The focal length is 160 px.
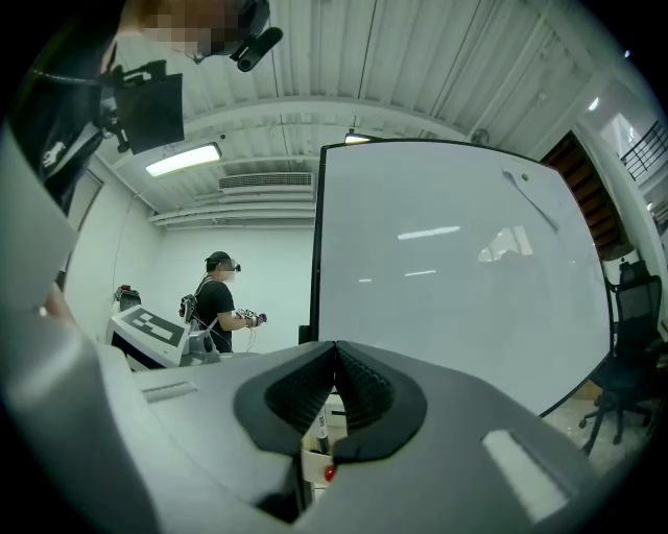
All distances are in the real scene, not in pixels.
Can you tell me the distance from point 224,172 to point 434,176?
2413 mm

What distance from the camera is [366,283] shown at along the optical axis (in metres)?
0.321

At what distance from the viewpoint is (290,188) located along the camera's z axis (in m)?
1.807

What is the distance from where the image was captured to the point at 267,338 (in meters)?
2.048

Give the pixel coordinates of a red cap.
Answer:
(330,474)

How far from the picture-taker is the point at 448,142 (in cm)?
40.1

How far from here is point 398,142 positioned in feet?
1.421

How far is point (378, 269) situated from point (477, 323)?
24.7 centimetres

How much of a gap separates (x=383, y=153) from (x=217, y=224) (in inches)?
113.95

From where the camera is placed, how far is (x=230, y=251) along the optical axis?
7.447ft

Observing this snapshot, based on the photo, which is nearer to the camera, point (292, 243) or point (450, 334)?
point (450, 334)

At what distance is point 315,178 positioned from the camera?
190.8cm

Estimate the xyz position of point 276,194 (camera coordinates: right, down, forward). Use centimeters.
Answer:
(-79.1, -92.3, 190.5)

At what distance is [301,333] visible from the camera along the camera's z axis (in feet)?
0.975

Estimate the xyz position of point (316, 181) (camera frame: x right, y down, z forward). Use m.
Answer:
(-0.258, -1.102, 1.957)

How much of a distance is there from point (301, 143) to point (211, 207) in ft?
5.412

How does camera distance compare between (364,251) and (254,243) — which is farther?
(254,243)

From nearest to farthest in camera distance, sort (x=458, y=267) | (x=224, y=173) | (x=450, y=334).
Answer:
1. (x=450, y=334)
2. (x=458, y=267)
3. (x=224, y=173)
